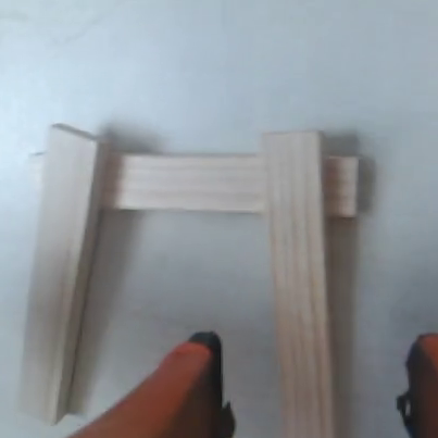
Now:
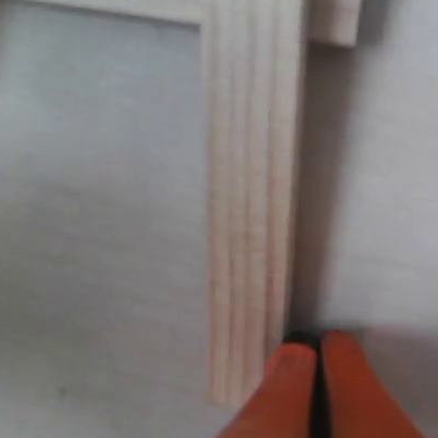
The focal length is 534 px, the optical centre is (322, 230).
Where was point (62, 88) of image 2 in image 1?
[170, 258]
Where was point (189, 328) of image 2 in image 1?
[257, 410]
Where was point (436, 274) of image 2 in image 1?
hidden
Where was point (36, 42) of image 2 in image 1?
[154, 233]
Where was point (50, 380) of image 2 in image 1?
out of view
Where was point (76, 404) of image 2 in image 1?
out of view
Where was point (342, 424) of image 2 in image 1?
on the gripper
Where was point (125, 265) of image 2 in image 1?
hidden
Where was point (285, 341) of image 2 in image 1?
on the gripper
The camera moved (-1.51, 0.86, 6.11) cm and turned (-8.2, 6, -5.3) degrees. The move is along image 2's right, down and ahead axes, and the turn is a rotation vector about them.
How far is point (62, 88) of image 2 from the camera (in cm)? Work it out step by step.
In image 1: (170, 258)
Lens distortion: small
With the camera's turn undone = (170, 258) rotated by (8.2, -6, 5.3) degrees = (108, 164)
Shift in y = 164 − 88 = 76 px
Pixels from centre = 164 − 230 = -66 px
Depth = (focal length × move down − pixels from centre × move ahead) ÷ shift = (534 × 0.86 − (-66) × 6.11) ÷ 76 = (459.24 − (-403.26)) ÷ 76 = 862.5 ÷ 76 = 11.3 cm
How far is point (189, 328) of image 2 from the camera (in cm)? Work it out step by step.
In image 1: (257, 410)
Lens distortion: small
With the camera's turn undone = (257, 410) rotated by (8.2, -6, 5.3) degrees = (190, 322)
Shift in y = 322 − 328 = -6 px, too small to triangulate
Depth ≈ 13.1 cm
